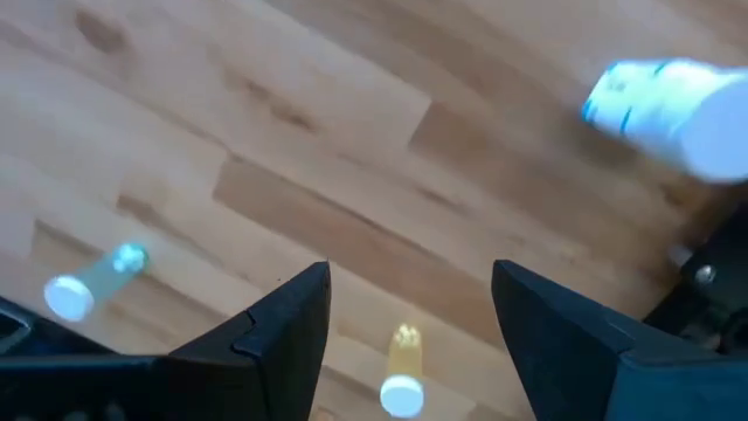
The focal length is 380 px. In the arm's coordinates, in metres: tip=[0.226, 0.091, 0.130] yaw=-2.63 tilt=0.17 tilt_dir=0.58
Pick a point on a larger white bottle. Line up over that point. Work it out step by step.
Larger white bottle: pixel (672, 107)
Spot straight below the gripper: (436, 161)
Gap right in the picture ≈ 0.092 m
Gap up in the picture ≈ 0.042 m
Picture right, in the arm's axes = (cos(yaw), sin(yaw)) = (cos(-2.63), sin(-2.63)) = (-0.872, -0.490)
Picture up, in the arm's axes = (-sin(yaw), cos(yaw)) = (0.490, -0.872)
Move = gap right · picture right + gap up · picture up = 0.092 · (-0.872, -0.490) + 0.042 · (0.490, -0.872) = (-0.060, -0.082) m
Target = tip + move = (0.226, 0.091) + (-0.060, -0.082) = (0.166, 0.009) m
Length of the move = √((-0.060)² + (-0.082)²) = 0.102 m
Lined up before the move (within 0.02 m)? 0.102 ≥ 0.02, so no
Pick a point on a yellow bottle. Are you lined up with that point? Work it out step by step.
Yellow bottle: pixel (403, 380)
Spot straight below the gripper: (436, 161)
Gap right in the picture ≈ -0.011 m
Gap up in the picture ≈ -0.124 m
Picture right, in the arm's axes = (cos(yaw), sin(yaw)) = (cos(-2.63), sin(-2.63)) = (-0.872, -0.490)
Picture up, in the arm's axes = (-sin(yaw), cos(yaw)) = (0.490, -0.872)
Move = gap right · picture right + gap up · picture up = -0.011 · (-0.872, -0.490) + (-0.124) · (0.490, -0.872) = (-0.051, 0.114) m
Target = tip + move = (0.226, 0.091) + (-0.051, 0.114) = (0.175, 0.205) m
Length of the move = √((-0.051)² + 0.114²) = 0.125 m
Lined up (within 0.02 m)? 0.125 ≥ 0.02, so no
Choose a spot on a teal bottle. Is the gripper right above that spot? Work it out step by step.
Teal bottle: pixel (95, 281)
Spot straight below the gripper: (436, 161)
Gap right in the picture ≈ -0.211 m
Gap up in the picture ≈ -0.072 m
Picture right, in the arm's axes = (cos(yaw), sin(yaw)) = (cos(-2.63), sin(-2.63)) = (-0.872, -0.490)
Picture up, in the arm's axes = (-sin(yaw), cos(yaw)) = (0.490, -0.872)
Move = gap right · picture right + gap up · picture up = -0.211 · (-0.872, -0.490) + (-0.072) · (0.490, -0.872) = (0.149, 0.166) m
Target = tip + move = (0.226, 0.091) + (0.149, 0.166) = (0.375, 0.257) m
Length of the move = √(0.149² + 0.166²) = 0.223 m
Lined up (within 0.02 m)? 0.223 ≥ 0.02, so no
